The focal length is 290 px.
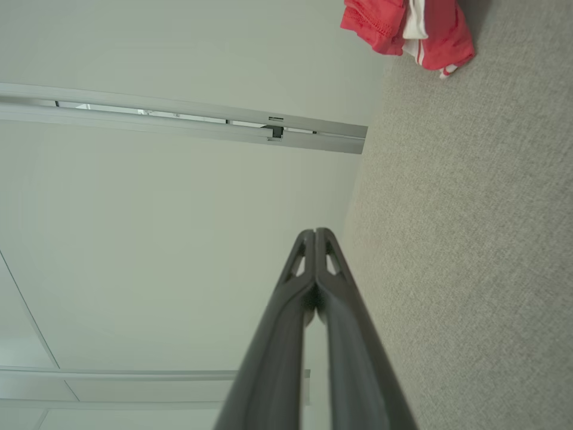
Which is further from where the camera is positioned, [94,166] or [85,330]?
[85,330]

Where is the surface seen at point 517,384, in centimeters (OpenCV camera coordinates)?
(12.1, 8.9, 14.3)

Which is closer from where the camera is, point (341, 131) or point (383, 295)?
point (383, 295)

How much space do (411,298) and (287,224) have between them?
536 mm

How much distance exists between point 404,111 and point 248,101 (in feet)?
1.280

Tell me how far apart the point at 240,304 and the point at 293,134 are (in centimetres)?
54.4

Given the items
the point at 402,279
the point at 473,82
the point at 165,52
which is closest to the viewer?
the point at 473,82

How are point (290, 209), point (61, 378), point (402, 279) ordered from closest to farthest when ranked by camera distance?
point (402, 279), point (290, 209), point (61, 378)

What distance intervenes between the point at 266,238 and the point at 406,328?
0.562 meters

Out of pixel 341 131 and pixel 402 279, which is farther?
pixel 341 131

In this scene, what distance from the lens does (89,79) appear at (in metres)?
0.566

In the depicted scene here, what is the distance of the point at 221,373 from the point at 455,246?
1091 millimetres

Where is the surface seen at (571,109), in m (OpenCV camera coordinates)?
(0.135, -0.050, 0.126)

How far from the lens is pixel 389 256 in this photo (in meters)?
0.296

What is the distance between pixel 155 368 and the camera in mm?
1050

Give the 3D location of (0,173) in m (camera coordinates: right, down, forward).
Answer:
(-0.634, -0.092, 0.660)

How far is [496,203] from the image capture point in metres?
0.166

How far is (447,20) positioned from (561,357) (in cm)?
19.8

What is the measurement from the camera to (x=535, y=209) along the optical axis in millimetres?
141

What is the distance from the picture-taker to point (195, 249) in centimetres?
79.2

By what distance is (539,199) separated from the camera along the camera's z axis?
0.139 meters

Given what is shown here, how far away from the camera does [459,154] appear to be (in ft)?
0.665

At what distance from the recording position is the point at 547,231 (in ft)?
0.440
